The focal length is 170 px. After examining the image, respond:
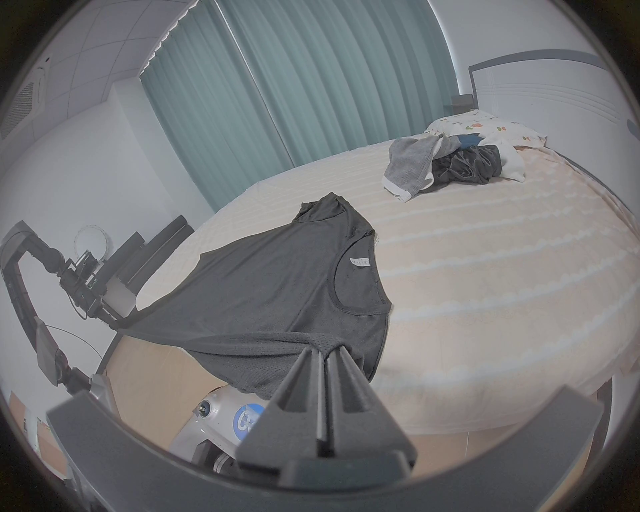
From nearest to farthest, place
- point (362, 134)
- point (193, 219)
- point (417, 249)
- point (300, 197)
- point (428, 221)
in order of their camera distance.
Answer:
point (417, 249) < point (428, 221) < point (300, 197) < point (362, 134) < point (193, 219)

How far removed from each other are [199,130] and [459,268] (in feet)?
8.550

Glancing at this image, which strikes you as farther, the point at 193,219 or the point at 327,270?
the point at 193,219

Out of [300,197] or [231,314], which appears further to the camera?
[300,197]

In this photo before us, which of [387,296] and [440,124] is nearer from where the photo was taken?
[387,296]

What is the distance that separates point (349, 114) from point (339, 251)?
144.8 centimetres

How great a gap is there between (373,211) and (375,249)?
14.1cm

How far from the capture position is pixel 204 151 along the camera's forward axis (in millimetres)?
1725

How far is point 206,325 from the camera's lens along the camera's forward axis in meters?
0.298

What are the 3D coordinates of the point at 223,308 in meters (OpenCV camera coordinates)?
(-0.201, 0.109, 0.327)

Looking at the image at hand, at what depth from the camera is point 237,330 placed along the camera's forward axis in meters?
0.262

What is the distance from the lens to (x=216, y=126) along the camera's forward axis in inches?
58.59

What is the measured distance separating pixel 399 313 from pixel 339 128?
1622 mm

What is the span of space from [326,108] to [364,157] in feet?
2.708

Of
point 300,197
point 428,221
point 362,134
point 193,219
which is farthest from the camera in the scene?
point 193,219

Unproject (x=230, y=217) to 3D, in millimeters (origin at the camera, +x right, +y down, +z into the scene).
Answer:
(-511, -223, 912)

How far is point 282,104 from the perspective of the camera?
4.118 ft

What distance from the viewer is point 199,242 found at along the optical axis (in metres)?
0.784

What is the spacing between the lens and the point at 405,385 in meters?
0.140

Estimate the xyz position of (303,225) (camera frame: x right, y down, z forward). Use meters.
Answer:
(-0.044, -0.084, 0.472)

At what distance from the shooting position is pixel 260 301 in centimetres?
30.8

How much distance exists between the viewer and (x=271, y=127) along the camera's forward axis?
4.688 ft

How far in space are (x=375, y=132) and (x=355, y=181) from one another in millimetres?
1002
